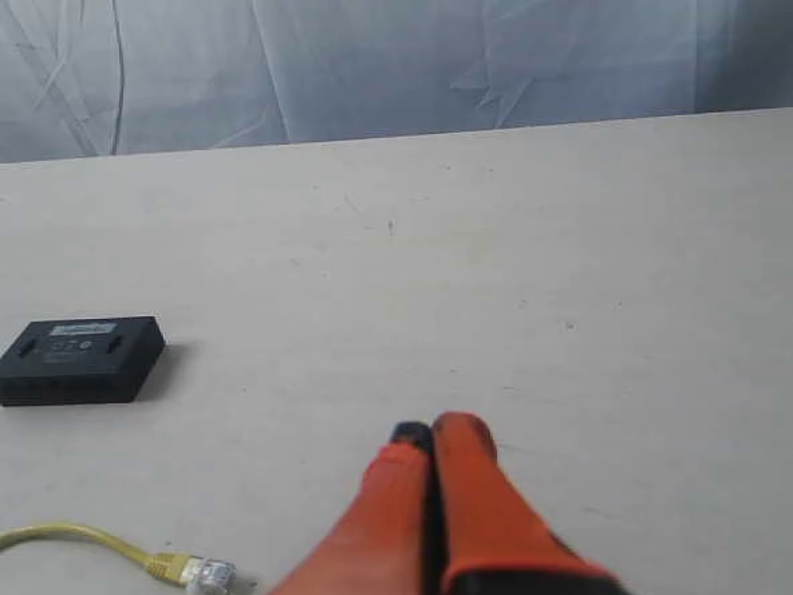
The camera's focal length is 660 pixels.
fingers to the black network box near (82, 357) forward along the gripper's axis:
25.4cm.
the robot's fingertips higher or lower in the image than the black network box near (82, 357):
Lower.
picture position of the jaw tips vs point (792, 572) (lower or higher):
Higher.
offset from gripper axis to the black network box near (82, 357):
20.0cm left, then 9.5cm down.
